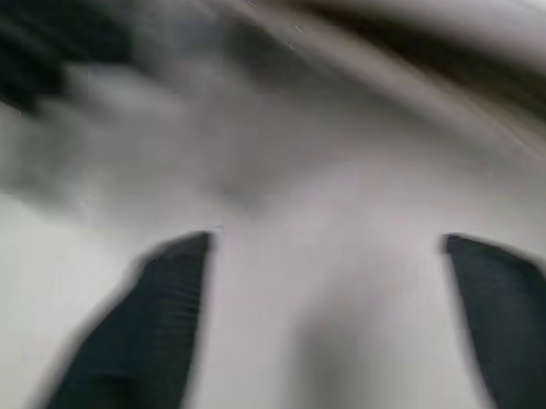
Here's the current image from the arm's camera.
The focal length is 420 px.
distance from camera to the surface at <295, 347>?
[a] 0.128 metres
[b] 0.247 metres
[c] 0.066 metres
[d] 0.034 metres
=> [a]
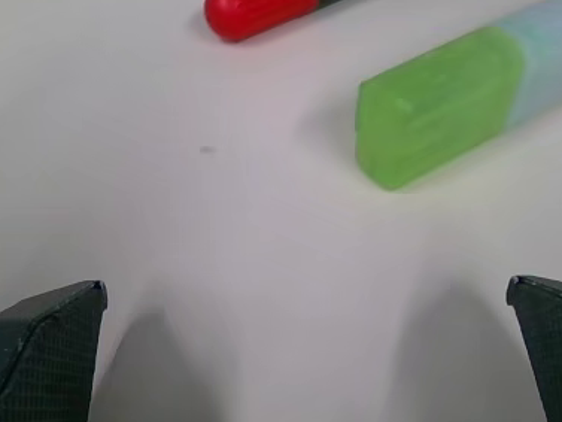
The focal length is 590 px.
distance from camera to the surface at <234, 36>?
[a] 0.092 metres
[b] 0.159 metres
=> [b]
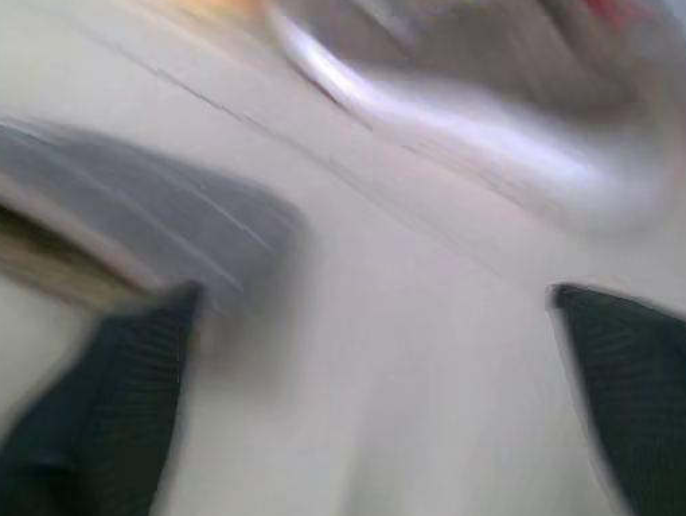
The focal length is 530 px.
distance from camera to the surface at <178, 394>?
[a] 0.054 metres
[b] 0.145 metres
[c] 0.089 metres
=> [c]
